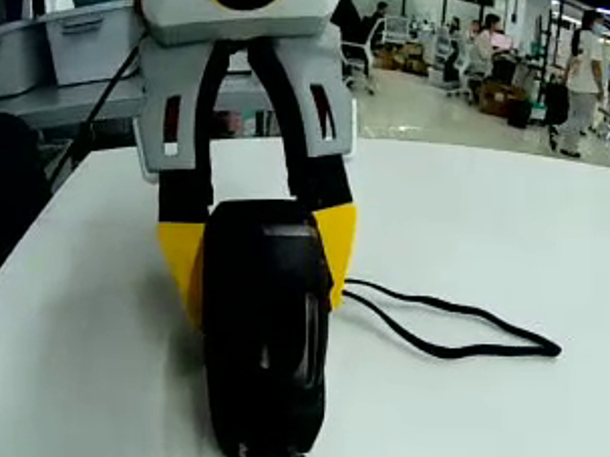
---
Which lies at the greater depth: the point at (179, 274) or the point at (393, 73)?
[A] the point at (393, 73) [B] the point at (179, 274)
[A] the point at (393, 73)
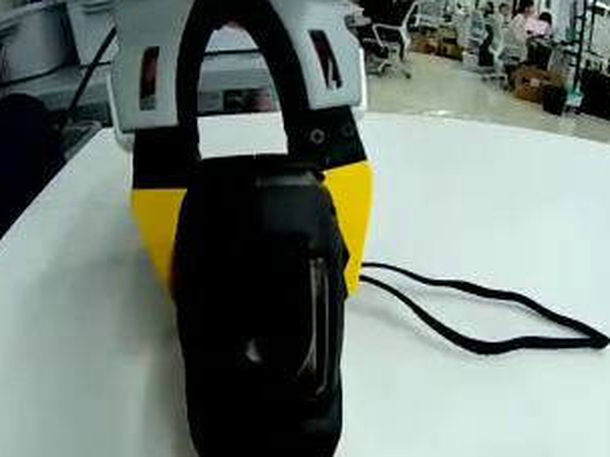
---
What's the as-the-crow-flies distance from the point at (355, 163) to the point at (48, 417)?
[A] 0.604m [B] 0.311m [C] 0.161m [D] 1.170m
[C] 0.161m
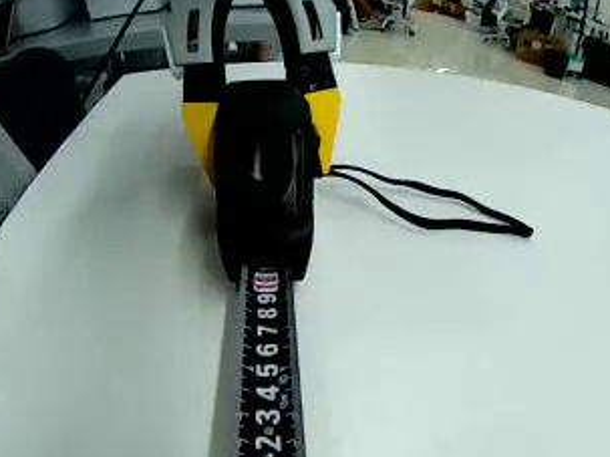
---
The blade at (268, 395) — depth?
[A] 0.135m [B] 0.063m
[A] 0.135m
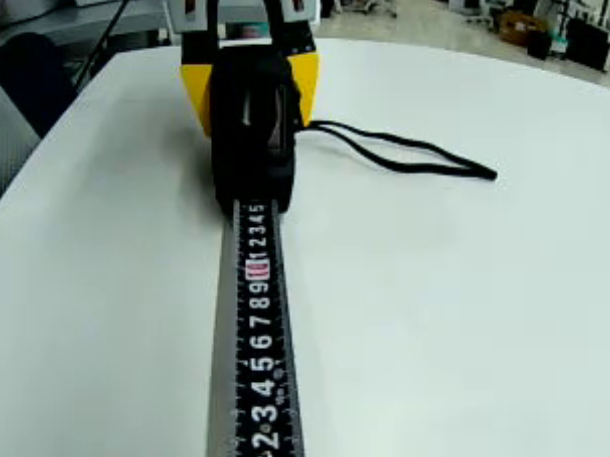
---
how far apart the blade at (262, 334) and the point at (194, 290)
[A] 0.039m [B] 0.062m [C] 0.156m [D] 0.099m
[B] 0.062m
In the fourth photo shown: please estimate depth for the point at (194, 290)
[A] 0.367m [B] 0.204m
[B] 0.204m
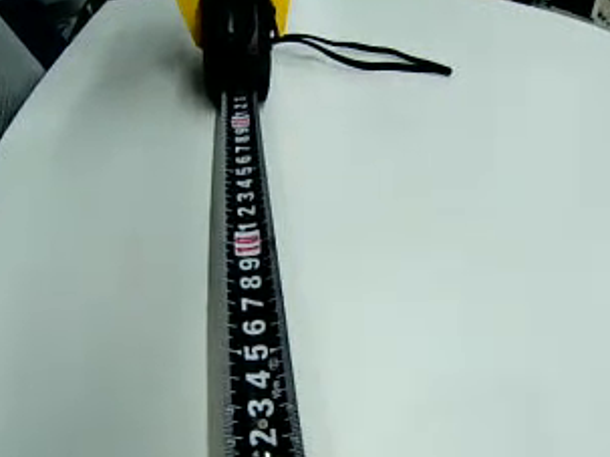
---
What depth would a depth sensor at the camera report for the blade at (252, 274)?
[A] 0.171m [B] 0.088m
[A] 0.171m
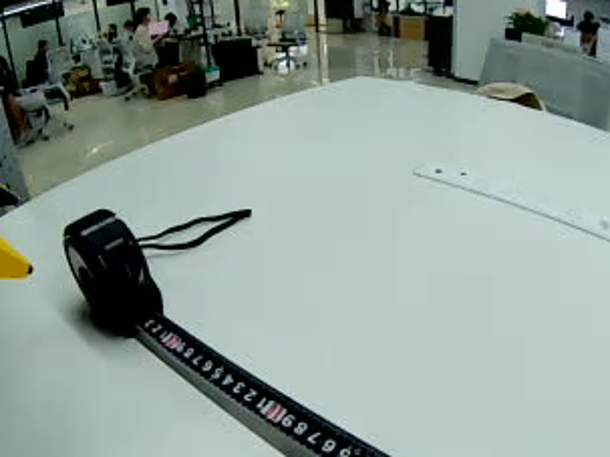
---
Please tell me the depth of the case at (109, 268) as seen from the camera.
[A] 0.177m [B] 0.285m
[B] 0.285m
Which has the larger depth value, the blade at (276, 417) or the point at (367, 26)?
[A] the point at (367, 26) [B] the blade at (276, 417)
[A] the point at (367, 26)
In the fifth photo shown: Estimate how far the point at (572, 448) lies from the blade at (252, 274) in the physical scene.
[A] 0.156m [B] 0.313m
[A] 0.156m
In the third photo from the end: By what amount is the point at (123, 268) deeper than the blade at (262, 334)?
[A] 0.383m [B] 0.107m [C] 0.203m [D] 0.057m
[D] 0.057m
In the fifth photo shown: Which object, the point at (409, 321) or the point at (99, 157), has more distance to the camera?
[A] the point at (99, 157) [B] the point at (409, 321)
[A] the point at (99, 157)
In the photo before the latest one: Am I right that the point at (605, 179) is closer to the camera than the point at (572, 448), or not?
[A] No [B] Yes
[A] No
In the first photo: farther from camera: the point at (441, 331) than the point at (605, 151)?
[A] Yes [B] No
[B] No
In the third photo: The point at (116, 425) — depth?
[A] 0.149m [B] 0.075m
[A] 0.149m
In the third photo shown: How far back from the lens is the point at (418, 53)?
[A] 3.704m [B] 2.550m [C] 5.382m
[A] 3.704m
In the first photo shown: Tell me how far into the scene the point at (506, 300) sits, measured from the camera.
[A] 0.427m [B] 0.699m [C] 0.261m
[C] 0.261m
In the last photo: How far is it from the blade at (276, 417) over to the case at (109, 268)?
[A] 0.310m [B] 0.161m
[B] 0.161m
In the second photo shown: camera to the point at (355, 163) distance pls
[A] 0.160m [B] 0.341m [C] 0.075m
[A] 0.160m
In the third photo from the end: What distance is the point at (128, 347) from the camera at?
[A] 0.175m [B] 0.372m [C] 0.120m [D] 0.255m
[A] 0.175m
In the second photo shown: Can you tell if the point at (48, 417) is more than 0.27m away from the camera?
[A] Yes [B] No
[B] No
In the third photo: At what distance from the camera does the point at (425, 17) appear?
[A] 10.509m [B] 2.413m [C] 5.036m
[C] 5.036m
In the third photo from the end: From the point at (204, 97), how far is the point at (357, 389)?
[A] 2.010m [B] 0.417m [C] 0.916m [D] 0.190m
[D] 0.190m
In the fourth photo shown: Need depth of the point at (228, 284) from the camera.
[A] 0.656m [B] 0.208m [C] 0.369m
[B] 0.208m
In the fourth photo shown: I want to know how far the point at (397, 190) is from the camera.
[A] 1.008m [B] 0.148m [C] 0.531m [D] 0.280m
[D] 0.280m
